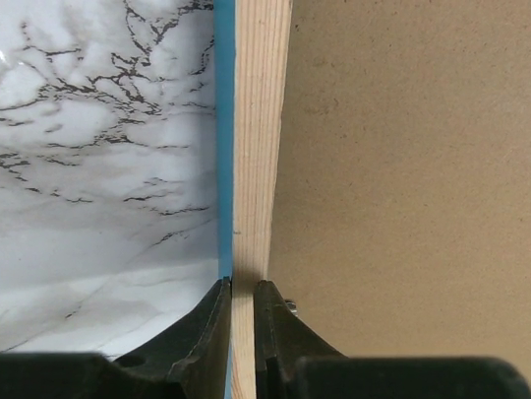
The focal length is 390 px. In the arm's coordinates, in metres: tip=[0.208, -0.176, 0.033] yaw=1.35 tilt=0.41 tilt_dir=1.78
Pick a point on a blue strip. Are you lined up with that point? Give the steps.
Blue strip: pixel (226, 165)
Where the gripper would land: (241, 279)
Offset right in the picture ≈ 0.000 m
Offset up in the picture ≈ 0.046 m
Picture right, in the arm's axes = (cos(yaw), sin(yaw)) = (cos(1.35), sin(1.35)) = (0.219, 0.976)
Picture up, in the arm's axes = (-sin(yaw), cos(yaw)) = (-0.976, 0.219)
Move = offset right × picture right + offset up × picture up = 0.000 × (0.219, 0.976) + 0.046 × (-0.976, 0.219) = (-0.045, 0.010) m
Goal = tip + move = (0.208, -0.176) + (-0.045, 0.010) = (0.163, -0.166) m
Length of the move = √((-0.045)² + 0.010²) = 0.046 m
Lined up (within 0.02 m)? 0.046 ≥ 0.02, so no
